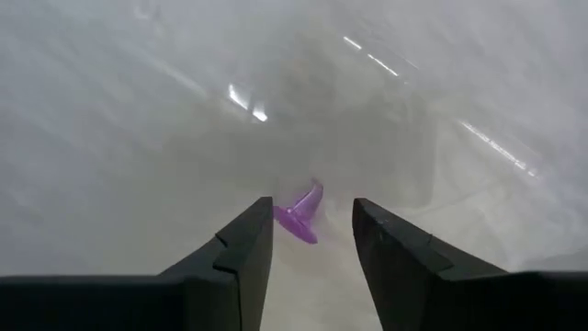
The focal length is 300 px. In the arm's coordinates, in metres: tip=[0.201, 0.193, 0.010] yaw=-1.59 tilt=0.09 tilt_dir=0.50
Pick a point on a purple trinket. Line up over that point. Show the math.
Purple trinket: at (301, 218)
Where the gripper would land: (318, 202)
Error right in the image: about -0.007 m
Error up in the image: about -0.006 m
Image right, in the arm's axes = (cos(yaw), sin(yaw)) = (cos(-1.59), sin(-1.59)) = (-0.019, -1.000)
Image up, in the arm's axes = (-sin(yaw), cos(yaw)) = (1.000, -0.019)
Move = error right * image right + error up * image up = -0.007 * (-0.019, -1.000) + (-0.006) * (1.000, -0.019) = (-0.006, 0.007) m
Target = tip + move = (0.201, 0.193) + (-0.006, 0.007) = (0.195, 0.200) m
Distance to move = sqrt((-0.006)^2 + 0.007^2) = 0.009 m
Lined up already (within 0.02 m)? 0.009 < 0.02, so yes
